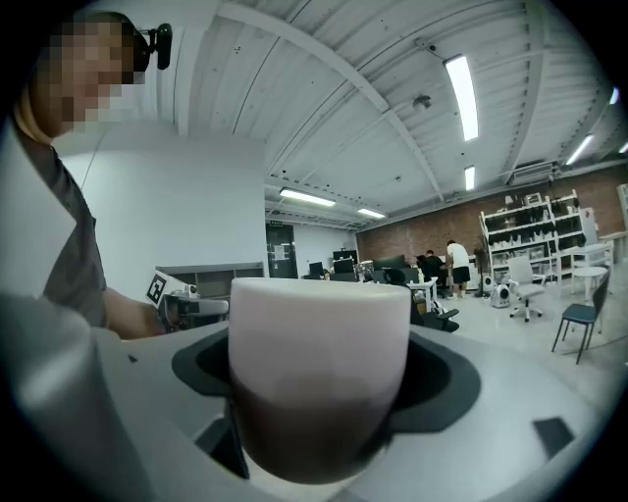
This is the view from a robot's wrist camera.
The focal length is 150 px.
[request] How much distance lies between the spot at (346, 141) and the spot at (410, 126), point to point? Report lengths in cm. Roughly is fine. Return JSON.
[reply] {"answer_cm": 92}
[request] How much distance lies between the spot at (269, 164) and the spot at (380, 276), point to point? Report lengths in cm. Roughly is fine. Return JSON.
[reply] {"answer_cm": 266}
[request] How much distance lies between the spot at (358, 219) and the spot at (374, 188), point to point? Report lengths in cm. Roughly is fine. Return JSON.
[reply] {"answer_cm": 170}
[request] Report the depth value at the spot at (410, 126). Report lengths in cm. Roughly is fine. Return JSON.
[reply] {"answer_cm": 144}
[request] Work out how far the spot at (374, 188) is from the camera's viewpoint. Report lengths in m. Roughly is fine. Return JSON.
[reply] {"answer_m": 3.24}
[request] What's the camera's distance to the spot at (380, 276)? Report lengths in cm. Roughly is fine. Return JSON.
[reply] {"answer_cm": 247}
